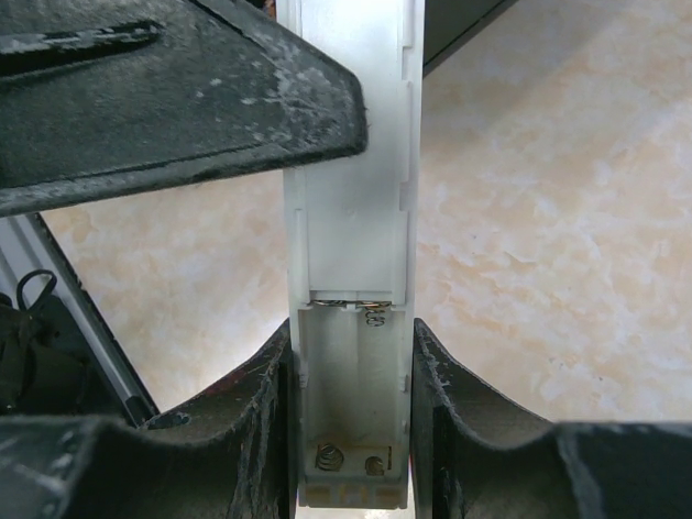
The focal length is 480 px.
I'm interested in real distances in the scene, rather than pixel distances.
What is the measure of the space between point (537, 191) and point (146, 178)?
378 millimetres

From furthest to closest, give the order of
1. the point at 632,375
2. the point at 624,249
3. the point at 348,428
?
the point at 624,249
the point at 632,375
the point at 348,428

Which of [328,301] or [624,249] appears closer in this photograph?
[328,301]

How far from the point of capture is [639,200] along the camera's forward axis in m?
0.373

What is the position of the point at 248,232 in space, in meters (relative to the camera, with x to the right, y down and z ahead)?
(-0.093, -0.026, 0.463)

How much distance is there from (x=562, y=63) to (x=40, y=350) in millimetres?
529

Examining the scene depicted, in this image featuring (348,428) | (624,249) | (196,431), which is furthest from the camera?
(624,249)

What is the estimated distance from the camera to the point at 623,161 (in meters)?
0.389

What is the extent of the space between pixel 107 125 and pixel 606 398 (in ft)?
1.167

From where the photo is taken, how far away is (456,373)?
0.097 metres

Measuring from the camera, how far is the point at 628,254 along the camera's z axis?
14.16 inches

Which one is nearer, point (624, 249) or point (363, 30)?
point (363, 30)

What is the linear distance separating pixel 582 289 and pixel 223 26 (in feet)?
1.160

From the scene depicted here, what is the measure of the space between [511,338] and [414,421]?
26.1 cm

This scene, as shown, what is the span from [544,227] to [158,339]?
35.5 cm

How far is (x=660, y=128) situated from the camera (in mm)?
391

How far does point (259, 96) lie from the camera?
7.7 cm

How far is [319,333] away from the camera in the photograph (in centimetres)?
11.2

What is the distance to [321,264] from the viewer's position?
106 mm

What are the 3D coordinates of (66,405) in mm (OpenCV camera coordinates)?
(-237, 124, 412)

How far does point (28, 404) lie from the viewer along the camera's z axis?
0.378m

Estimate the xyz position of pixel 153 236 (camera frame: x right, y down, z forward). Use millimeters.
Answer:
(-194, -23, 491)

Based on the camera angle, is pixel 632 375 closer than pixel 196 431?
No
